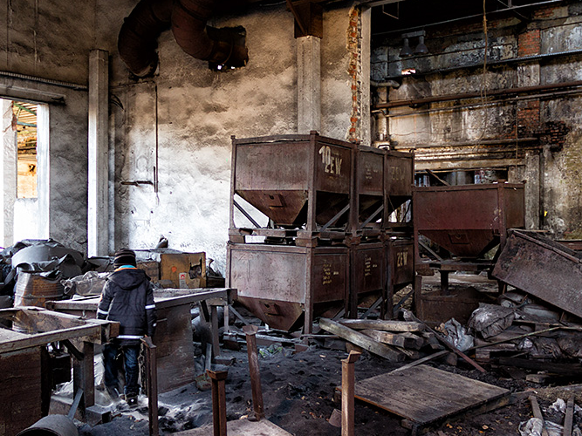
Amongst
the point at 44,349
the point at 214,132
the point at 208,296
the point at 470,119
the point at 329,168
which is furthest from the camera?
the point at 470,119

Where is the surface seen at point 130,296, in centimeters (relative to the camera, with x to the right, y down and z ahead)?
(-143, 69, 488)

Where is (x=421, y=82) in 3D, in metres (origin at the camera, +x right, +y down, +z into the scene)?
(3.57, -3.70, 14.83)

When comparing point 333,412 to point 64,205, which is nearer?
point 333,412

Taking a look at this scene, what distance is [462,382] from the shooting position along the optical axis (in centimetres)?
512

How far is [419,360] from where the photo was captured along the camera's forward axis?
5.93m

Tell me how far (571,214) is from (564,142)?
1.72m

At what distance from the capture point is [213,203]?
10048 mm

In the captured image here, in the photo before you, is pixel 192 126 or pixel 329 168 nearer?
pixel 329 168

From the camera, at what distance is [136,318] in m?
4.87

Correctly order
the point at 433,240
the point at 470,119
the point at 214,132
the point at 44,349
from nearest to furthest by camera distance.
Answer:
the point at 44,349, the point at 433,240, the point at 214,132, the point at 470,119

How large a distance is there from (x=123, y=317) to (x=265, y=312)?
2.52 metres

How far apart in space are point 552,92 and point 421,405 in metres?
10.8

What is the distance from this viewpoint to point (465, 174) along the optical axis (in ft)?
47.3

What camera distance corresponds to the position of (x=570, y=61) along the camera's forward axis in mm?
12906

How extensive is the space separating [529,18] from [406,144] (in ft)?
13.9

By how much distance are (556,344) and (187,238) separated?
21.6ft

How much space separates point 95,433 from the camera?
13.6 ft

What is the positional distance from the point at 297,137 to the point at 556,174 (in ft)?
29.7

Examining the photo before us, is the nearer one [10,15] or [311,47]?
[311,47]

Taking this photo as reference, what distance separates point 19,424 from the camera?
368cm

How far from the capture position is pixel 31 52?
10.8 meters

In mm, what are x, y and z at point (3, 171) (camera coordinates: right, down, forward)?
(-7846, -1276, 14866)
